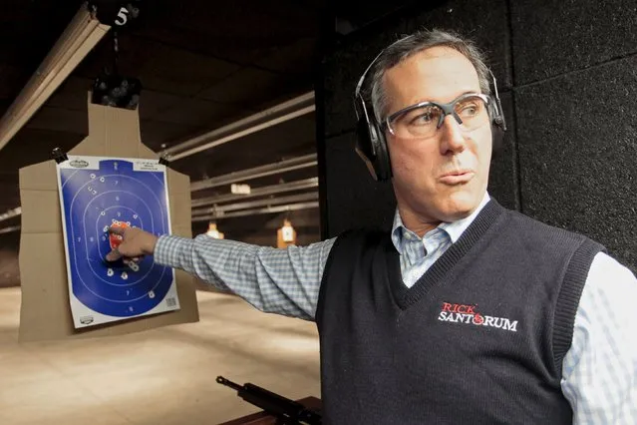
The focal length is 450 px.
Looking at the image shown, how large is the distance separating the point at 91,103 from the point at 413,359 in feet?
3.56

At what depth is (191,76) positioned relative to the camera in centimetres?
264

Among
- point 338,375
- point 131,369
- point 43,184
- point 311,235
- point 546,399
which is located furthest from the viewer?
point 311,235

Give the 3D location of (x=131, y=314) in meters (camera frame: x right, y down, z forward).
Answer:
(-0.52, 0.28, 1.26)

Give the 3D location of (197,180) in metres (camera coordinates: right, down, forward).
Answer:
(-1.88, -0.51, 7.09)

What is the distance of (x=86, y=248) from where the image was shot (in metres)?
1.20

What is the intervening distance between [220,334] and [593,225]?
4.84m

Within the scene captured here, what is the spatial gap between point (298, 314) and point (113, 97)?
0.81 meters

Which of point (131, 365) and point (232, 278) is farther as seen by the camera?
point (131, 365)

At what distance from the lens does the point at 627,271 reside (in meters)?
0.60

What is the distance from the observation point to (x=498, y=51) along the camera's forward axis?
1.01 meters

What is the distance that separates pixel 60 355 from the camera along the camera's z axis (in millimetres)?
4281

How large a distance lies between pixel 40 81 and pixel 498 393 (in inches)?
105

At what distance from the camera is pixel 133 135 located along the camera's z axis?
1.30m

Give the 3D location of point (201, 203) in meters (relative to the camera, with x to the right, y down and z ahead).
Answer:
(-2.40, -0.19, 9.34)

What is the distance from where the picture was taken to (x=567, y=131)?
2.98ft

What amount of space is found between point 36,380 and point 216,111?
2532 millimetres

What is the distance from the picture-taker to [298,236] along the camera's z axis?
11.3 metres

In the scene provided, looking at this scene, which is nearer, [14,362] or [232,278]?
[232,278]

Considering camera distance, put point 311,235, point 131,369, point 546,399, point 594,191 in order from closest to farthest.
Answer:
point 546,399
point 594,191
point 131,369
point 311,235

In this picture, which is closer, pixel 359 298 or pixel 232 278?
pixel 359 298

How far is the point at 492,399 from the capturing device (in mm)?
597

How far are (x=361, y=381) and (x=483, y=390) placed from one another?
7.3 inches
